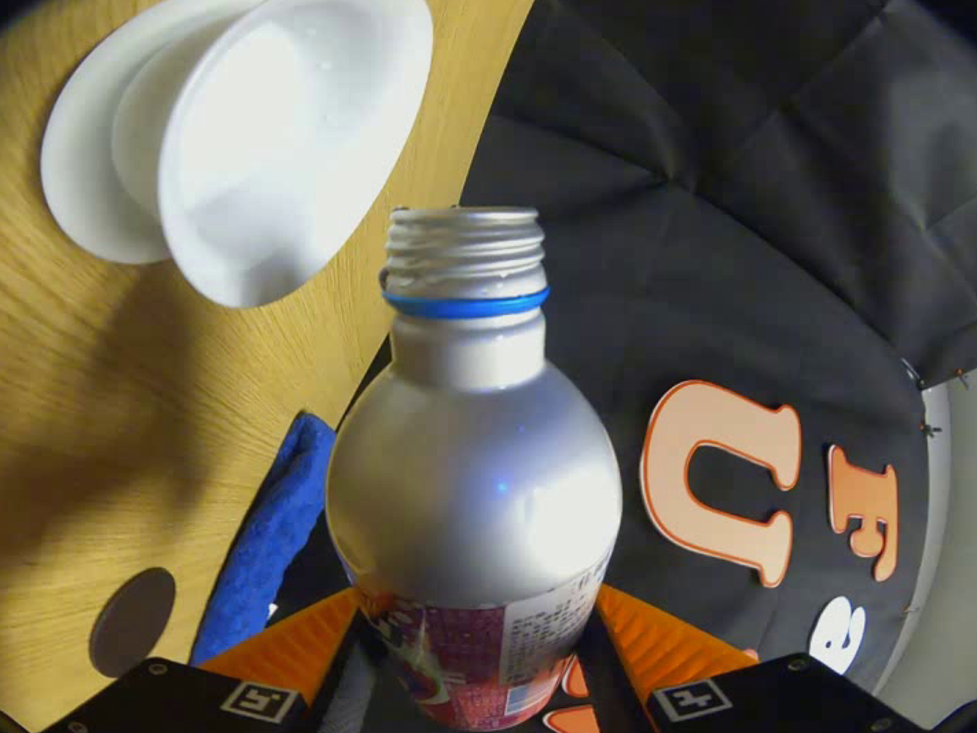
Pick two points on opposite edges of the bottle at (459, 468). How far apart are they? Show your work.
Physical span ≈ 5.9 cm
Edges: (329, 468), (617, 468)
Apparent span = 617 − 329 = 288 px
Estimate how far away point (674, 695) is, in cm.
6.4
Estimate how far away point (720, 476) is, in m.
0.521
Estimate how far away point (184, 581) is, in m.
0.221
